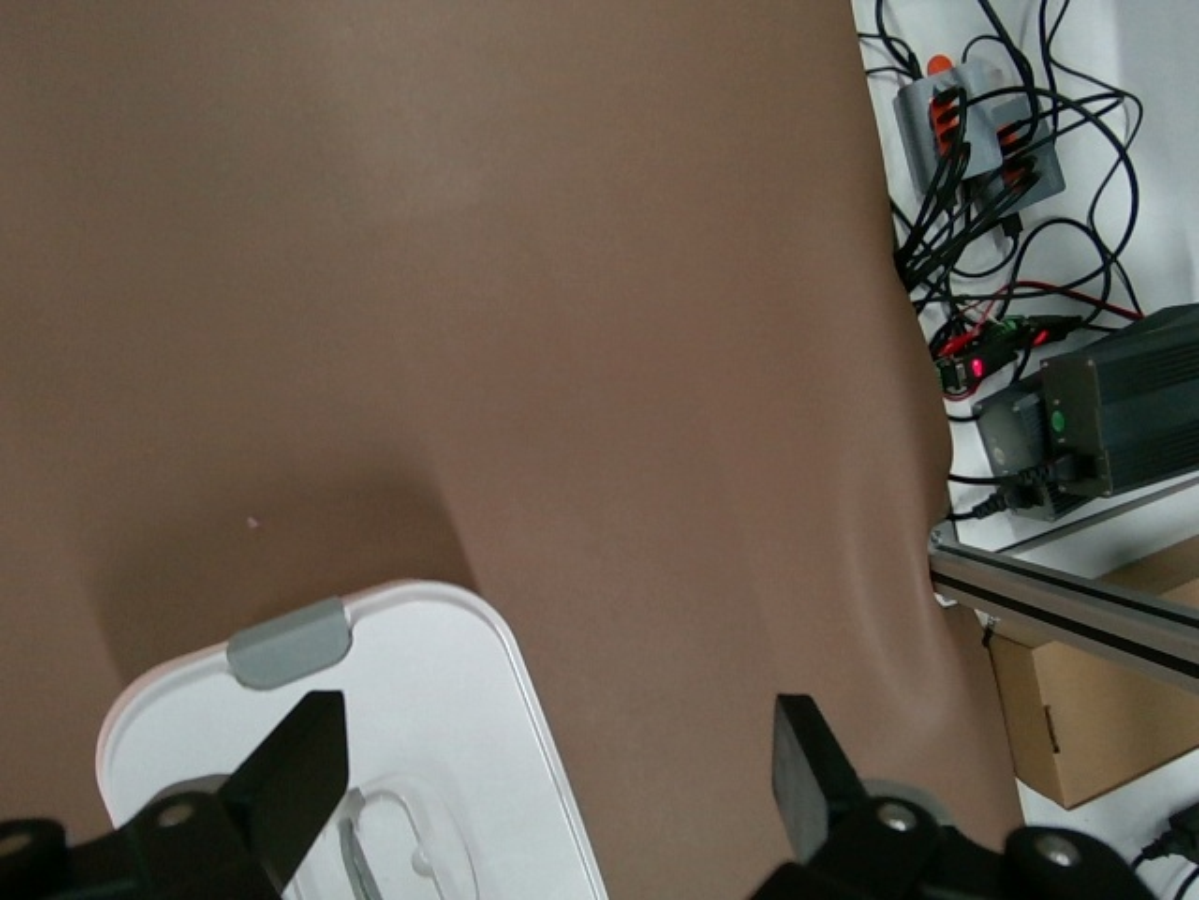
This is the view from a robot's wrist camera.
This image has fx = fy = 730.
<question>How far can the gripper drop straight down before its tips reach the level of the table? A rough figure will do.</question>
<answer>approx. 43 cm</answer>
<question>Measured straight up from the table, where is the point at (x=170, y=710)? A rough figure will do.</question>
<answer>approx. 16 cm</answer>
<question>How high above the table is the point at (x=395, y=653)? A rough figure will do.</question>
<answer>approx. 16 cm</answer>
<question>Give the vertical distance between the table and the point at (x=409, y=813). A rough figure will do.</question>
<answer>approx. 16 cm</answer>
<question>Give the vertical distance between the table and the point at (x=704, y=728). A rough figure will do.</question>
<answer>approx. 0 cm</answer>
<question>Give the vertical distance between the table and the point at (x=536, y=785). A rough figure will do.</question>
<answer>approx. 15 cm</answer>
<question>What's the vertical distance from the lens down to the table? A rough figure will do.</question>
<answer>approx. 58 cm</answer>
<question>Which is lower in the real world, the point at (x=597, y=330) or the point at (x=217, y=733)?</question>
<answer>the point at (x=597, y=330)</answer>
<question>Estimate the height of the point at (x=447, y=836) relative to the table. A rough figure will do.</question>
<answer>approx. 16 cm</answer>
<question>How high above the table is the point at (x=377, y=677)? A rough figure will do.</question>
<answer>approx. 16 cm</answer>
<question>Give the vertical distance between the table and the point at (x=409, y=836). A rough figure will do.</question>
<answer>approx. 16 cm</answer>
